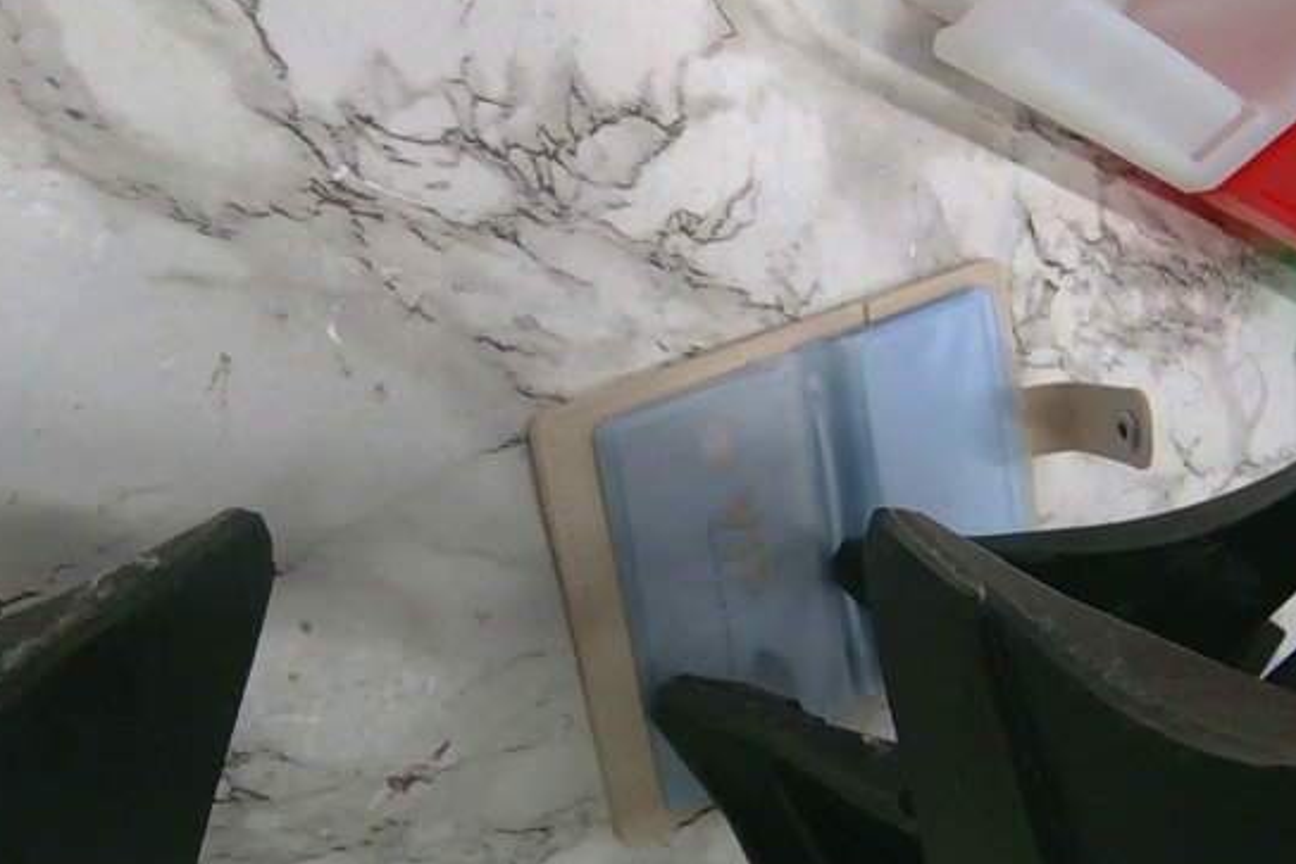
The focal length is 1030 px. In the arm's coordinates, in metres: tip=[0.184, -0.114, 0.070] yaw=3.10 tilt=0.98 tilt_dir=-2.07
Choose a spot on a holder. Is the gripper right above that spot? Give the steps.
Holder: pixel (749, 510)
Spot straight below the gripper: (403, 491)
Offset right in the picture ≈ 0.088 m
Offset up in the picture ≈ -0.009 m
Picture right, in the arm's axes = (cos(yaw), sin(yaw)) = (cos(3.10), sin(3.10)) = (-0.999, 0.042)
Picture up, in the arm's axes = (-sin(yaw), cos(yaw)) = (-0.042, -0.999)
Move = offset right · picture right + offset up · picture up = 0.088 · (-0.999, 0.042) + (-0.009) · (-0.042, -0.999) = (-0.088, 0.013) m
New position = tip + move = (0.184, -0.114) + (-0.088, 0.013) = (0.096, -0.101) m
Distance to move = √((-0.088)² + 0.013²) = 0.089 m
Lined up (within 0.02 m)? 0.089 ≥ 0.02, so no
